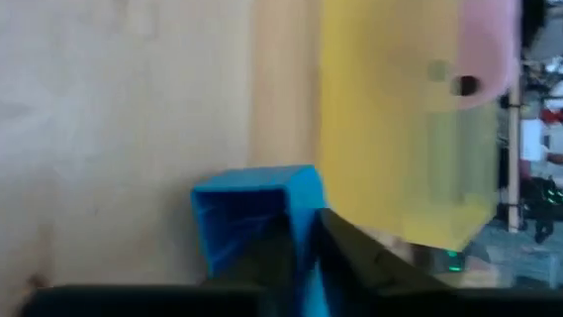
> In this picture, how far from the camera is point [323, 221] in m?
Approximately 0.093 meters.
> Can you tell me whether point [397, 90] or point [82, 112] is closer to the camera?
Point [82, 112].
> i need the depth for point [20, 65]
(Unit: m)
Approximately 0.073 meters.
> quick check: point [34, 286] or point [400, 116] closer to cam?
Point [34, 286].
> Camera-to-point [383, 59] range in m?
Approximately 0.153 meters.
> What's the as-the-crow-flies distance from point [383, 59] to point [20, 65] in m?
Approximately 0.137 meters.
